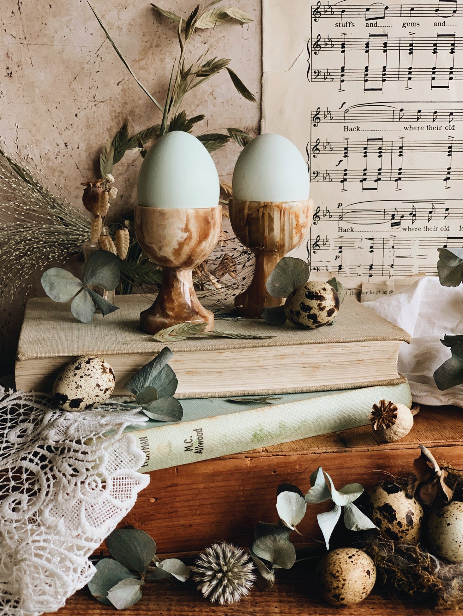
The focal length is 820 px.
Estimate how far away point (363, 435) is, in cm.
43.2
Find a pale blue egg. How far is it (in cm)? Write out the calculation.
Position in the image: (178, 174)
Edge pixels: (140, 169), (218, 179)
Apparent size = sqrt((218 - 140)^2 + (179 - 169)^2) = 79 px
Real size ≈ 4.0 cm
Distance = focal length * real size / apparent size = 820 * 4.0 / 79 = 41.5 cm
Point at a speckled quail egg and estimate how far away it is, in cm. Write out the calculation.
Position in the image: (395, 512)
Edge pixels: (373, 486), (418, 540)
Apparent size = sqrt((418 - 373)^2 + (540 - 486)^2) = 70 px
Real size ≈ 3.5 cm
Distance = focal length * real size / apparent size = 820 * 3.5 / 70 = 41.0 cm
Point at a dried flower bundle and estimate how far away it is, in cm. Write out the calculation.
Position in the image: (224, 573)
Edge pixels: (201, 553), (248, 593)
Apparent size = sqrt((248 - 201)^2 + (593 - 553)^2) = 62 px
Real size ≈ 3.0 cm
Distance = focal length * real size / apparent size = 820 * 3.0 / 62 = 39.7 cm
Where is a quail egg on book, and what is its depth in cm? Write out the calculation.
Position in the image: (84, 383)
Edge pixels: (54, 401), (111, 367)
Apparent size = sqrt((111 - 54)^2 + (401 - 367)^2) = 66 px
Real size ≈ 3.2 cm
Distance = focal length * real size / apparent size = 820 * 3.2 / 66 = 39.8 cm
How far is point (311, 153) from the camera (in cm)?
55.9
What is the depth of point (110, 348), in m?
0.417
